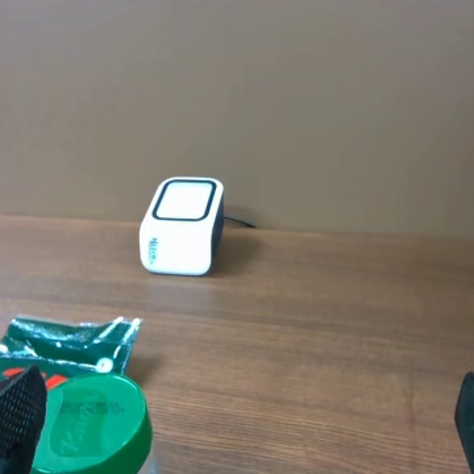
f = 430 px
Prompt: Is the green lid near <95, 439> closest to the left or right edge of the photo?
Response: left

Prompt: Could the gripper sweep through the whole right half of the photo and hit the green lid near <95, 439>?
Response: no

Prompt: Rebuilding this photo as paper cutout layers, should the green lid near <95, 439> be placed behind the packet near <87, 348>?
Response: no

